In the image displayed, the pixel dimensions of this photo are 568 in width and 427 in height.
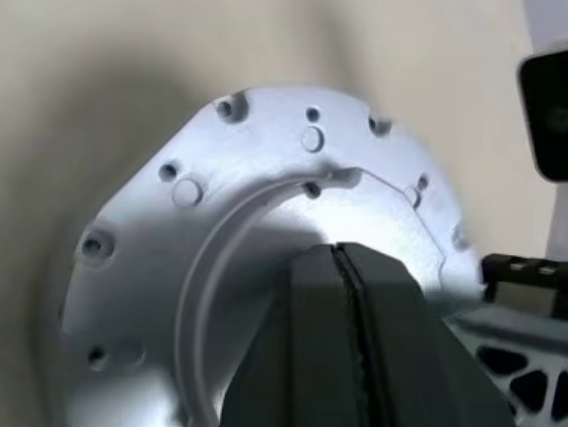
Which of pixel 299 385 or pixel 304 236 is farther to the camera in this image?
pixel 304 236

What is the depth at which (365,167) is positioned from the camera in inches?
5.08

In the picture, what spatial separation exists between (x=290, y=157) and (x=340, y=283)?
43 mm

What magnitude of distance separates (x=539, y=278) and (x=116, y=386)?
0.390 ft

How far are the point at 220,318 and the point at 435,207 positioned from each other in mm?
61

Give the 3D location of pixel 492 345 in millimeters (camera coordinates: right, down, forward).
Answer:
(40, 25, 117)

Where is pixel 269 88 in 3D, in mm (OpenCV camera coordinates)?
(-3, -24, 117)

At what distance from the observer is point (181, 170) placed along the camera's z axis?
10.7 centimetres

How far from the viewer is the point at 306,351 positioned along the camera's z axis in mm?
67

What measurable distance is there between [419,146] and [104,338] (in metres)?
0.079

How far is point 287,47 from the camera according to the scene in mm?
208

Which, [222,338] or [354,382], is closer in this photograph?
[354,382]

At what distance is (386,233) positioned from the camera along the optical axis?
13.0 cm

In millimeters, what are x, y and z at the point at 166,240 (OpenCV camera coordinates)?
(-20, 5, 105)

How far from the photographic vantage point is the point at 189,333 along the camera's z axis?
104mm

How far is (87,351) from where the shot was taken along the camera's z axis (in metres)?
0.099

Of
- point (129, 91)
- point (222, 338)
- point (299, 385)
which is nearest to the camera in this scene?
point (299, 385)

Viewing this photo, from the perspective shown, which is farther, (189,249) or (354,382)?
(189,249)

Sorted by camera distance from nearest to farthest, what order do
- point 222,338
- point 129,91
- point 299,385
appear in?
point 299,385
point 222,338
point 129,91

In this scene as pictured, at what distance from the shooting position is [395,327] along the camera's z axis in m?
0.071

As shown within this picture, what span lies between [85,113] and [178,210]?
4.7 centimetres

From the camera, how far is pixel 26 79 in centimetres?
12.7

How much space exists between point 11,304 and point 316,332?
0.263ft
